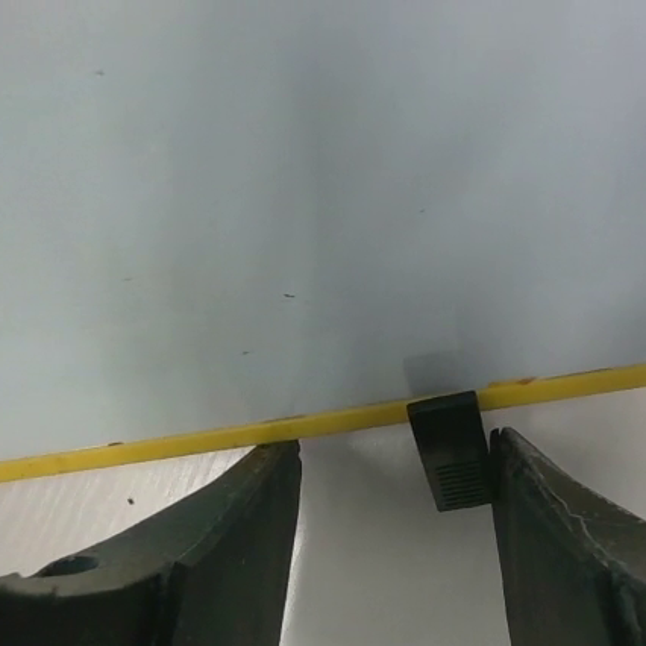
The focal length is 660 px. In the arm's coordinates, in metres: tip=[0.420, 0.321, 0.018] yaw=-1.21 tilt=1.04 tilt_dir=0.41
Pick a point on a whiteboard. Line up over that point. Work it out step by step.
Whiteboard: pixel (150, 219)
Going straight down, the gripper lands at: (394, 440)
Error right in the picture ≈ -0.062 m
Error up in the picture ≈ 0.057 m
Picture right, in the arm's axes = (cos(yaw), sin(yaw)) = (cos(-1.21), sin(-1.21)) = (0.353, -0.936)
Picture up, in the arm's axes = (-sin(yaw), cos(yaw)) = (0.936, 0.353)
Move = error right × picture right + error up × picture up = -0.062 × (0.353, -0.936) + 0.057 × (0.936, 0.353) = (0.031, 0.078) m
New position = tip + move = (0.420, 0.321) + (0.031, 0.078) = (0.451, 0.399) m
Distance to move = √(0.031² + 0.078²) = 0.084 m
Lined up already (within 0.02 m)? 0.084 ≥ 0.02, so no
